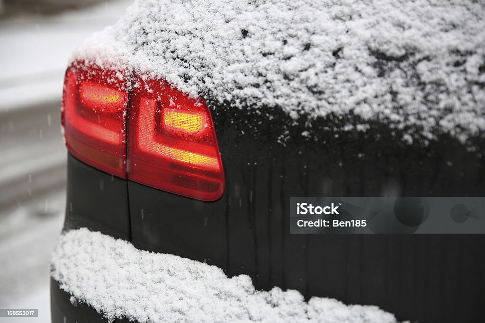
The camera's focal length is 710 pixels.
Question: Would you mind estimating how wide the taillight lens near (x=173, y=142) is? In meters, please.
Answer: About 0.171m.

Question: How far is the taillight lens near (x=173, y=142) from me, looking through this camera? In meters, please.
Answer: 1.270m, roughly.

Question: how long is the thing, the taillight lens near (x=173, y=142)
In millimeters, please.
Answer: It comes to about 250mm.

